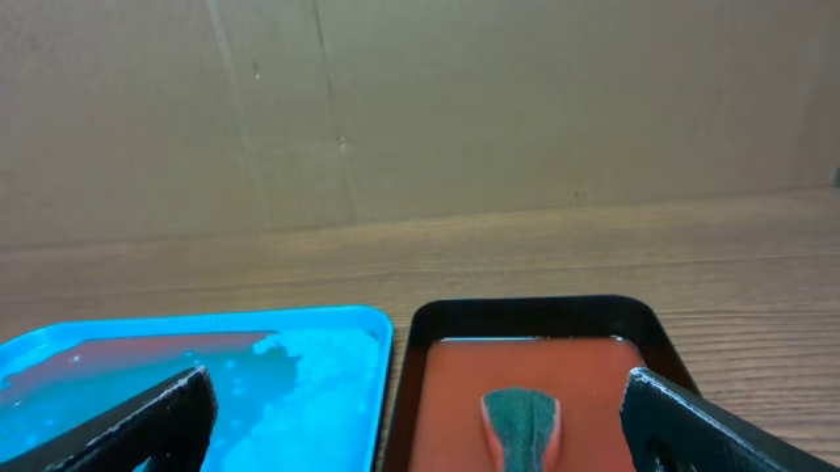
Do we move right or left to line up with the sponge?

right

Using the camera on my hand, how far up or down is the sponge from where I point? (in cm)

14 down

